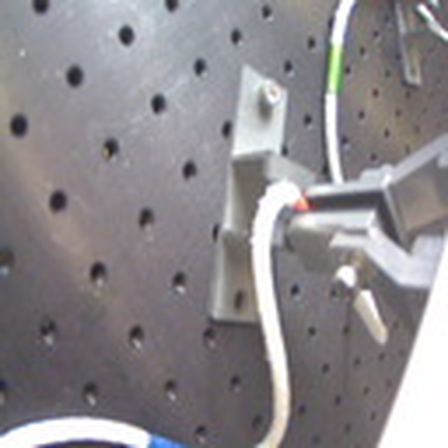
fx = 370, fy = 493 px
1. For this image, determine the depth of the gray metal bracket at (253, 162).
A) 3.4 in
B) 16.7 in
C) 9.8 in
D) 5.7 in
D
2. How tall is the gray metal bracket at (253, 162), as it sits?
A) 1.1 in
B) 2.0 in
A
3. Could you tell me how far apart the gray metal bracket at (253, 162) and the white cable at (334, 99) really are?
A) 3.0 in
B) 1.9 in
A
